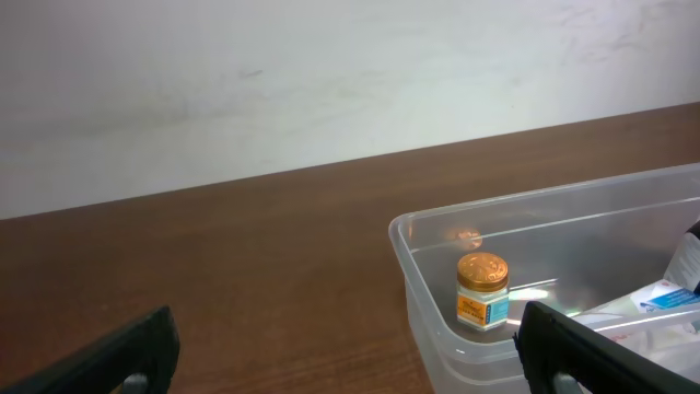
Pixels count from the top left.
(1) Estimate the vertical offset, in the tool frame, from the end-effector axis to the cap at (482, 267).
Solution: down by 10.2 cm
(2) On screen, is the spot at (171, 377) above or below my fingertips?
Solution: below
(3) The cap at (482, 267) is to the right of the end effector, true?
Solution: yes
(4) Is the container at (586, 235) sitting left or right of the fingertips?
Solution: right
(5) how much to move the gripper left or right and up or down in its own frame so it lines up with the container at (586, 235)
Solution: right by 21.2 cm, down by 9.7 cm
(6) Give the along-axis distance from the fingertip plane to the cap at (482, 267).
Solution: 15.9 cm
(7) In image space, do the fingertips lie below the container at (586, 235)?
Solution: yes
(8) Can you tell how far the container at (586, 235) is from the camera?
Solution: 31.6 cm
